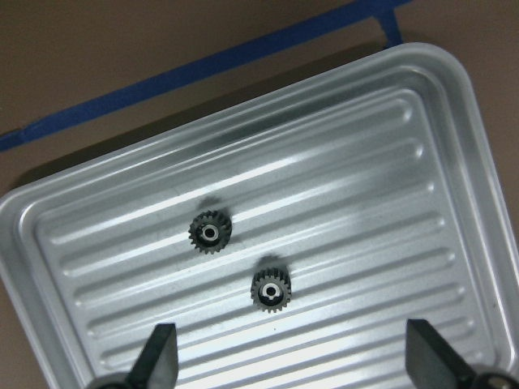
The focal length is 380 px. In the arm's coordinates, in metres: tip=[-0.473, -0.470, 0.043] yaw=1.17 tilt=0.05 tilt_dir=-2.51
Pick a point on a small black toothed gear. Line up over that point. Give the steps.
Small black toothed gear: pixel (271, 289)
Spot straight below the gripper: (287, 301)
Gap right in the image ≈ -0.009 m
Gap up in the image ≈ 0.005 m
Image right, in the arm's axes = (cos(yaw), sin(yaw)) = (cos(1.17), sin(1.17)) = (0.390, 0.921)
Image up, in the arm's axes = (-sin(yaw), cos(yaw)) = (-0.921, 0.390)
Move = gap right * image right + gap up * image up = -0.009 * (0.390, 0.921) + 0.005 * (-0.921, 0.390) = (-0.008, -0.006) m
Goal = tip + move = (-0.473, -0.470) + (-0.008, -0.006) = (-0.481, -0.476) m
Distance to move = sqrt((-0.008)^2 + (-0.006)^2) = 0.010 m
Lined up already (within 0.02 m)? 0.010 < 0.02, so yes
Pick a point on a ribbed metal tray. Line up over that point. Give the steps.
Ribbed metal tray: pixel (352, 176)
Spot straight below the gripper: (287, 301)
Gap right in the image ≈ 0.034 m
Gap up in the image ≈ 0.063 m
Image right, in the arm's axes = (cos(yaw), sin(yaw)) = (cos(1.17), sin(1.17)) = (0.390, 0.921)
Image up, in the arm's axes = (-sin(yaw), cos(yaw)) = (-0.921, 0.390)
Move = gap right * image right + gap up * image up = 0.034 * (0.390, 0.921) + 0.063 * (-0.921, 0.390) = (-0.045, 0.056) m
Goal = tip + move = (-0.473, -0.470) + (-0.045, 0.056) = (-0.518, -0.414) m
Distance to move = sqrt((-0.045)^2 + 0.056^2) = 0.072 m
Lined up already (within 0.02 m)? 0.072 >= 0.02, so no
